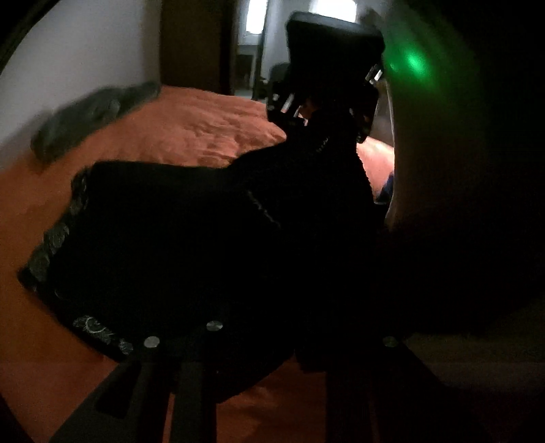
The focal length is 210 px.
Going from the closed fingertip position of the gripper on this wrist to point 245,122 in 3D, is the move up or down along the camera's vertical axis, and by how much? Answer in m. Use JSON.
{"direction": "up", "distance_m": 0.337}

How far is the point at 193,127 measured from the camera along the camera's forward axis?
0.490 metres

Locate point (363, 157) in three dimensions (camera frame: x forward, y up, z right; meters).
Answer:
(0.484, 0.183, 0.239)

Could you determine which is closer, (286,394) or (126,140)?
(286,394)

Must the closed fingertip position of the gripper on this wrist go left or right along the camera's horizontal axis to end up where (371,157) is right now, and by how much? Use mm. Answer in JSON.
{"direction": "right", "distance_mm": 268}

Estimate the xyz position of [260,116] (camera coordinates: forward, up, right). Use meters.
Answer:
(0.577, 0.344, -0.034)

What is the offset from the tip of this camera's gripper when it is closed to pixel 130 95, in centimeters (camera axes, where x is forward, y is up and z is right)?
(37.7, 51.3, -50.5)

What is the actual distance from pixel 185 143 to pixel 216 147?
0.261 feet

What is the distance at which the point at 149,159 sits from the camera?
38.5 cm

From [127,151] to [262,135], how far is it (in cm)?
34.7

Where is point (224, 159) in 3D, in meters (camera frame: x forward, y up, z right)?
(0.404, 0.141, -0.095)

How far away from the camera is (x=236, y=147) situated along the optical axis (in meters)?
0.441

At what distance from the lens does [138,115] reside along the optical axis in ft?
1.792

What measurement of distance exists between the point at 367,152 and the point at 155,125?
612mm

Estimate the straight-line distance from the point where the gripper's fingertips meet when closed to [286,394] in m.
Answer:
0.145

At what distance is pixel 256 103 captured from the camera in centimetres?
66.2

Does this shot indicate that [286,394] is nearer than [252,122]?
Yes

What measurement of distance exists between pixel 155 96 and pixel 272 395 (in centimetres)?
92.2

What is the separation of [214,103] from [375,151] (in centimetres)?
56.1

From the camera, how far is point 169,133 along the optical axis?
0.464 metres

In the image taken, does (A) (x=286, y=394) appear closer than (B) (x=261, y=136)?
Yes

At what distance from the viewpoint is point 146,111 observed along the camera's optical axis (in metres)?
0.568

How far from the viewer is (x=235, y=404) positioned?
6.15 inches

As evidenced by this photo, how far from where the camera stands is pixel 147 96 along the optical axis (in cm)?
57.0

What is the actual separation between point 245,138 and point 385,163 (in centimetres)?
37.3
